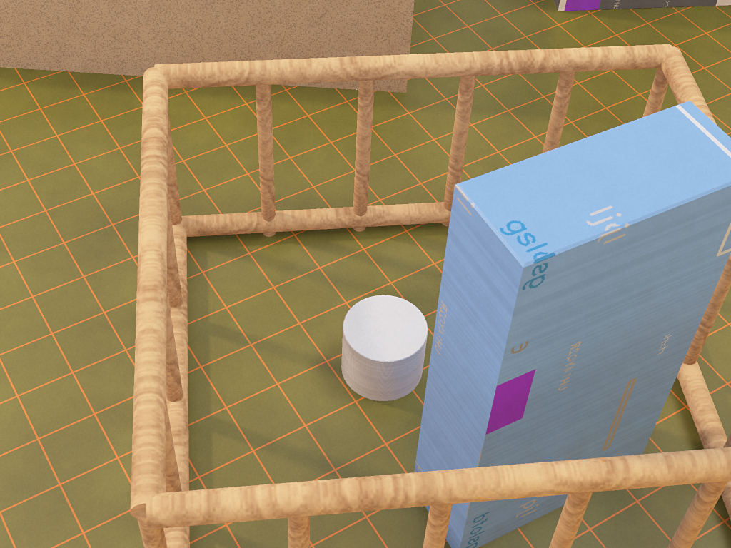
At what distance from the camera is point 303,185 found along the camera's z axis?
60.1cm

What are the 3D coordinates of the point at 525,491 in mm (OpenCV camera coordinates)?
(53, 72, 356)

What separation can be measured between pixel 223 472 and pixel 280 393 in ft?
0.160

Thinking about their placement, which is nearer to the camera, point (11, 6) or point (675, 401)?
point (675, 401)

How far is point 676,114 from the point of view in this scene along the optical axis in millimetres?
364

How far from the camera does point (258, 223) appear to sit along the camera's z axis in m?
0.565

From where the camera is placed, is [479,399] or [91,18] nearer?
[479,399]

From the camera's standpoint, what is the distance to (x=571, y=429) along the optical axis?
41.9 centimetres

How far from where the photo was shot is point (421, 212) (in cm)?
57.4

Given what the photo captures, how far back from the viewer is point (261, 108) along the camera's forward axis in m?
0.508

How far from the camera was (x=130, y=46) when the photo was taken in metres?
0.641

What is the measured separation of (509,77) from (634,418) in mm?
292

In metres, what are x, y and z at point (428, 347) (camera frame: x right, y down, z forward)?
(0.031, 0.036, 0.530)

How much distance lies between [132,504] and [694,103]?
303 millimetres

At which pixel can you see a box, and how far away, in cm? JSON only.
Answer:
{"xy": [572, 303], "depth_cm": 34.7}

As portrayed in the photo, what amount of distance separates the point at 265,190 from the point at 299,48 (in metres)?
0.126

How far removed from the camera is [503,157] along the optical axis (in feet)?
2.043

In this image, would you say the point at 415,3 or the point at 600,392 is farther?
the point at 415,3
